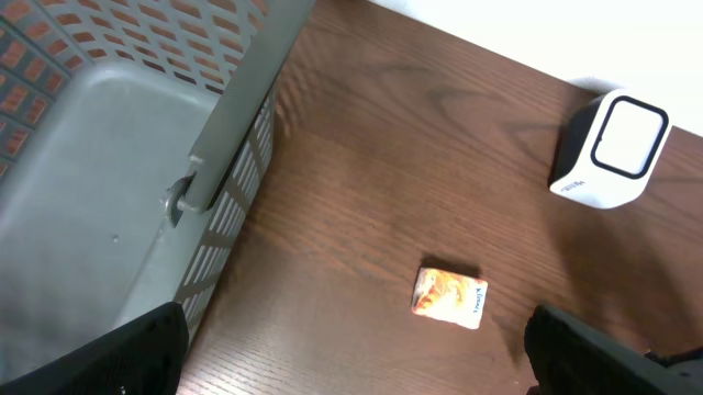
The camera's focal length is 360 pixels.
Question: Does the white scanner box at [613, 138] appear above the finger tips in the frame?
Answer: Yes

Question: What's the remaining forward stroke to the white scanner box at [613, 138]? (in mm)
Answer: Around 322 millimetres

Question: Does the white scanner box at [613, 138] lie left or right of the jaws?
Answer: Right

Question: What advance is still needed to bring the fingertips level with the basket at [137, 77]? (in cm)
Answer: Around 35.6 centimetres

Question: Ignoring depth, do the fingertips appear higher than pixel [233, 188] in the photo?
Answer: No

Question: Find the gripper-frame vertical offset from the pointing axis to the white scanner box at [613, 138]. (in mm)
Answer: Down by 44 millimetres

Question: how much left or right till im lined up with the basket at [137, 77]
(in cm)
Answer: Left by 25.0 centimetres

